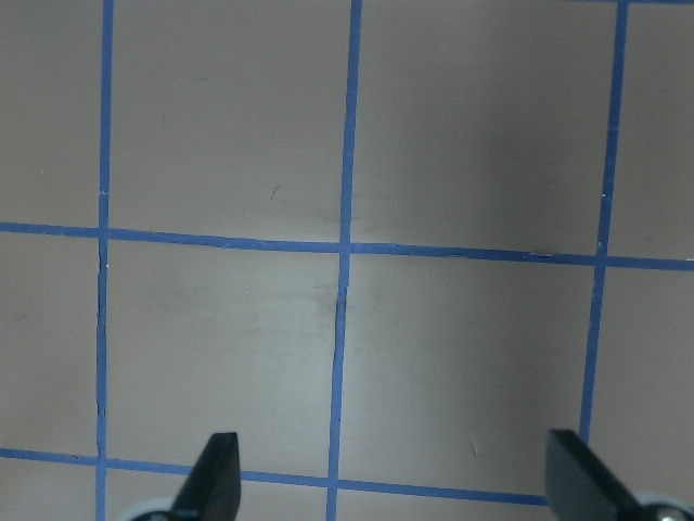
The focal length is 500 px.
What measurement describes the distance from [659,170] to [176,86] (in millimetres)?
458

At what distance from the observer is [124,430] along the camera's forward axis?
1.680 ft

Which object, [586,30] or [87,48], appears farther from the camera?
[87,48]

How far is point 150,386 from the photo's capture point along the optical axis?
506 millimetres

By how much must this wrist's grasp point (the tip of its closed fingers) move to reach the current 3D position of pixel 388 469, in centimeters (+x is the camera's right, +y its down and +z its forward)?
(2.5, 15.0, 33.8)

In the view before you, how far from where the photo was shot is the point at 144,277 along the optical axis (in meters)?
0.50

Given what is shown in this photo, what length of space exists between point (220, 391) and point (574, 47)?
0.47m

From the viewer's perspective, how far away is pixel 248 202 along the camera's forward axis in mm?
484

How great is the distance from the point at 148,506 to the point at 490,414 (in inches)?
14.28

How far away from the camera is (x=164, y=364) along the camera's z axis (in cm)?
50.3

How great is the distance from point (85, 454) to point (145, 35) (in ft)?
1.39

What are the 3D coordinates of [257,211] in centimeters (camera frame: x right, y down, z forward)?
(-9.1, -4.7, 48.4)

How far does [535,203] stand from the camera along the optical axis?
1.534ft

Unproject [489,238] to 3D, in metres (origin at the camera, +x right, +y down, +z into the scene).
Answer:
(0.130, -0.020, 0.473)

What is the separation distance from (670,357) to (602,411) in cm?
8.1

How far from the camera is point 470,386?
48.6cm

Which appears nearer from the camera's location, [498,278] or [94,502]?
[498,278]

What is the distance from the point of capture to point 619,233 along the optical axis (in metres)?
0.47

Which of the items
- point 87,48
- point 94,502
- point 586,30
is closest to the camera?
point 586,30

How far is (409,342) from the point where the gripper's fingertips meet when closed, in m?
0.33

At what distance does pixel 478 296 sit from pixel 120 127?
1.253ft

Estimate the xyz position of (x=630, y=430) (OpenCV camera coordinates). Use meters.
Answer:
(0.267, 0.164, 0.480)

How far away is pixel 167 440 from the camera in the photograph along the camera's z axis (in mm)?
510

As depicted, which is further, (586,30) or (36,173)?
(36,173)

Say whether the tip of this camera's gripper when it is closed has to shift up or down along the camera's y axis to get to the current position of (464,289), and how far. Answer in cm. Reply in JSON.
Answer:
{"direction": "up", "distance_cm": 3.0}

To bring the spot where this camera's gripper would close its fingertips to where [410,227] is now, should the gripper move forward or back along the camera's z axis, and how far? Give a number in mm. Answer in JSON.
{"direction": "forward", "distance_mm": 316}

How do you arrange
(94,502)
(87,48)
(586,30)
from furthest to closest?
(94,502) → (87,48) → (586,30)
